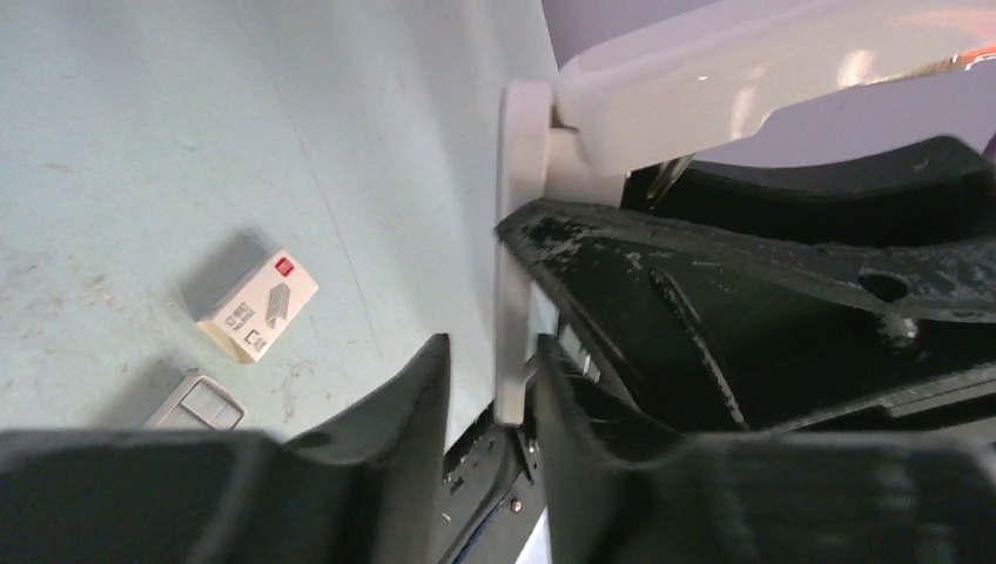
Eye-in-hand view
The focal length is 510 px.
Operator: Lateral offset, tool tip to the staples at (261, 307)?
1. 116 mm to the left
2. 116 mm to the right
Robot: 1.
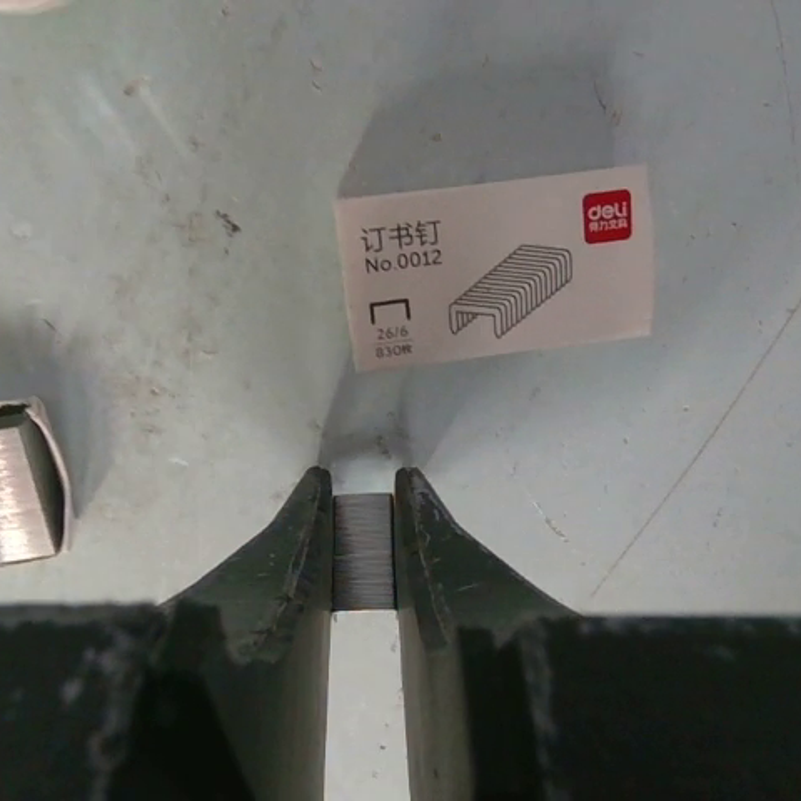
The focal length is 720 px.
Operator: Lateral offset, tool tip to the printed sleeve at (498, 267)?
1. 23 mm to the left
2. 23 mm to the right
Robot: 2.
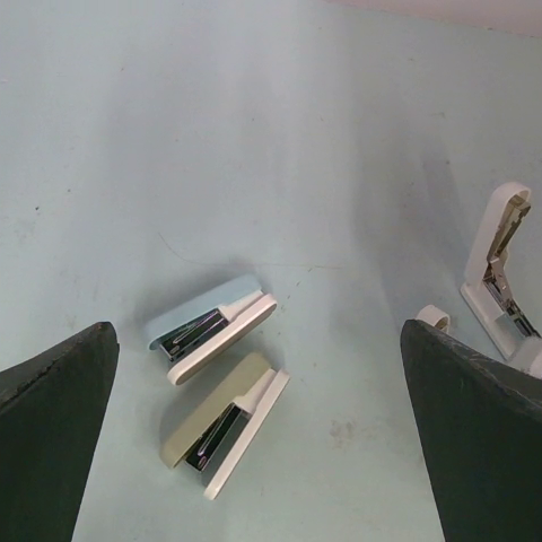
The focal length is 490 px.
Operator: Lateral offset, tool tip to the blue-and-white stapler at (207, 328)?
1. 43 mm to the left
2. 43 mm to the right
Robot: 1.
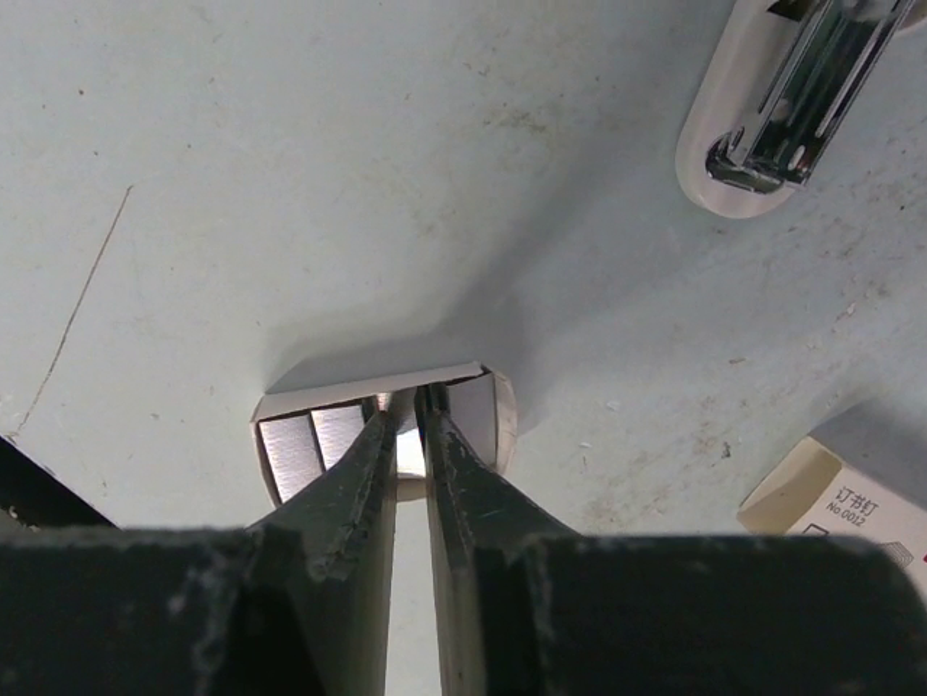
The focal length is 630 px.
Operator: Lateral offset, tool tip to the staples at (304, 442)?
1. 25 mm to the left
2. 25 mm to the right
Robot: 1.
